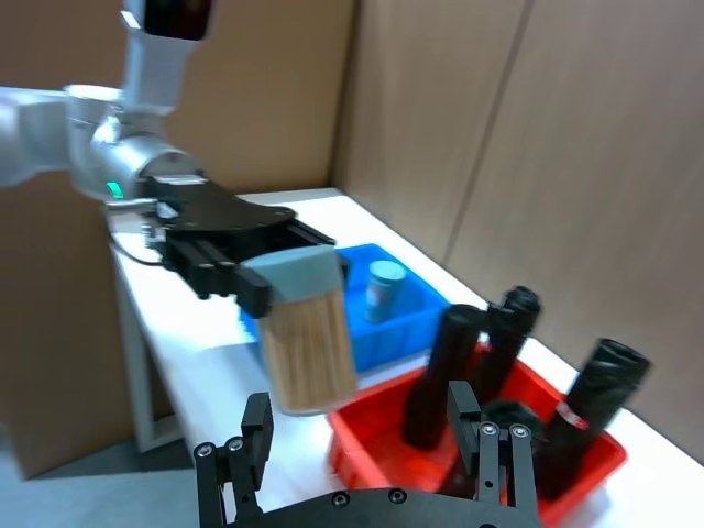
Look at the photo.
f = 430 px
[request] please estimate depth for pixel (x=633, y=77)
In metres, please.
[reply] around 0.49m
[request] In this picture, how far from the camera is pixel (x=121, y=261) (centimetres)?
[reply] around 64cm
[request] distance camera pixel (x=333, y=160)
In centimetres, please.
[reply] around 100cm
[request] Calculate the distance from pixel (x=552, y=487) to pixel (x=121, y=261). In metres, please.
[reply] around 0.63m
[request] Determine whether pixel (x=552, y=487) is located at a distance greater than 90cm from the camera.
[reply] no
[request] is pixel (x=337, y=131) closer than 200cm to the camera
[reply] yes
